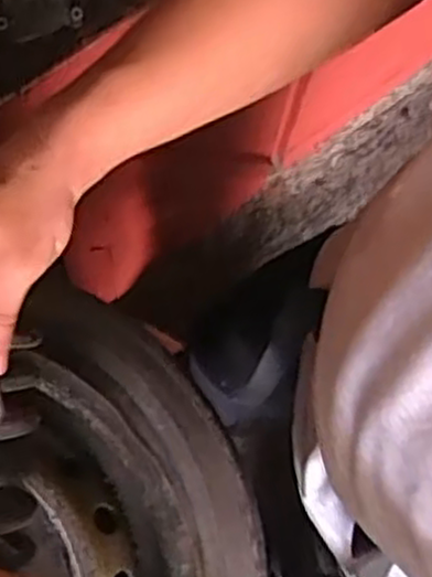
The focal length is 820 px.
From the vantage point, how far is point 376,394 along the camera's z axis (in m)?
0.37

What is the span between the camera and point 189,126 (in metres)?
0.45

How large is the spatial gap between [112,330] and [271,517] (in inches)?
24.32

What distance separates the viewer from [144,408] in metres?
0.69

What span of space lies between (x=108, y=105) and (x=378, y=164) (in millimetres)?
1202

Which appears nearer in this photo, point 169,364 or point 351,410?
point 351,410

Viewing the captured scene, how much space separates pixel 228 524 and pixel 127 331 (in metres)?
0.19

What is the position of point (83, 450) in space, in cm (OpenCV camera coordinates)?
(-9.4, 11.5, 57.1)

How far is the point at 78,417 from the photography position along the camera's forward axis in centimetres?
57.2

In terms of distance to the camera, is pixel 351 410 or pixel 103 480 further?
pixel 103 480

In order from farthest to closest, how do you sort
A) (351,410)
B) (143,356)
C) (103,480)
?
1. (143,356)
2. (103,480)
3. (351,410)

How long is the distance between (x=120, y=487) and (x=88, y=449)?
3.5cm

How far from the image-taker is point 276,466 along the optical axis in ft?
4.09

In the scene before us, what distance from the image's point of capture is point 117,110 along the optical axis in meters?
0.41

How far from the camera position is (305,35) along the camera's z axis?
0.43 metres

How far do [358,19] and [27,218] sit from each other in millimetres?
194

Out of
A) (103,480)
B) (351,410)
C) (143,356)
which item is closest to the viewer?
(351,410)

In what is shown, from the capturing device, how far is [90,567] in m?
0.52

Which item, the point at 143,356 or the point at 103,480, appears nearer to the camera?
the point at 103,480

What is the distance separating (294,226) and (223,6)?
113.1 centimetres

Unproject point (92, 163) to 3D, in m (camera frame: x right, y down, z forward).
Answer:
(-0.063, -0.063, 0.420)

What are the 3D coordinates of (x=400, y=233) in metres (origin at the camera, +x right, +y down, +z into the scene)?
(0.078, -0.023, 0.364)

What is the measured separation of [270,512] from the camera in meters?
1.23
